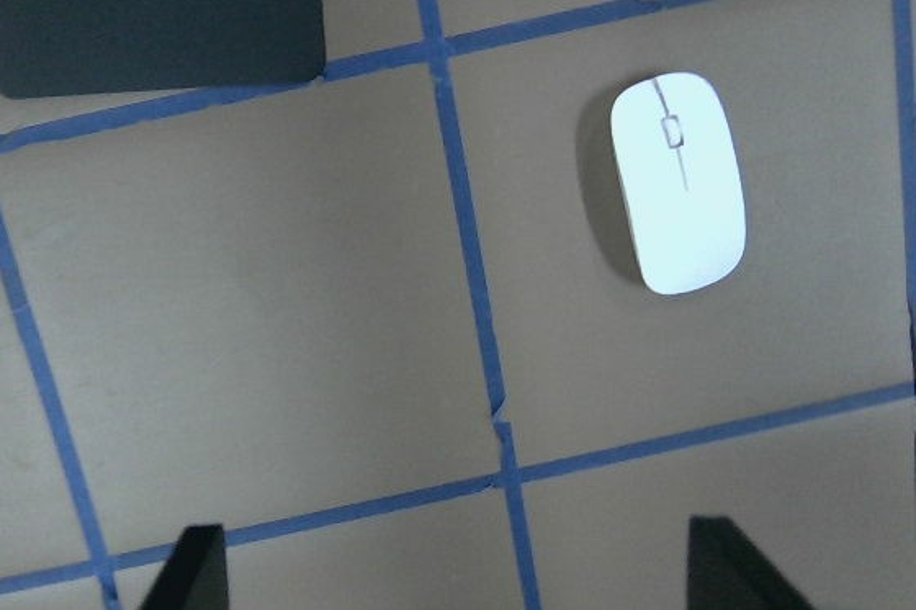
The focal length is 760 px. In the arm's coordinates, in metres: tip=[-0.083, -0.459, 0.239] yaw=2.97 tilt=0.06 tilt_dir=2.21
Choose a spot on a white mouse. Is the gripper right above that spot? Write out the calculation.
White mouse: pixel (674, 148)
Where the gripper would land: (398, 299)
Offset right in the picture: about 0.136 m
Offset up in the picture: about 0.077 m
Picture right, in the arm's axes = (cos(yaw), sin(yaw)) = (cos(2.97), sin(2.97)) = (-0.985, 0.171)
Picture up, in the arm's axes = (-sin(yaw), cos(yaw)) = (-0.171, -0.985)
Move = offset right * picture right + offset up * picture up = 0.136 * (-0.985, 0.171) + 0.077 * (-0.171, -0.985) = (-0.147, -0.053) m
Target = tip + move = (-0.083, -0.459) + (-0.147, -0.053) = (-0.230, -0.512) m
Distance to move = sqrt((-0.147)^2 + (-0.053)^2) = 0.156 m
Lined up (within 0.02 m)? 0.156 >= 0.02, so no
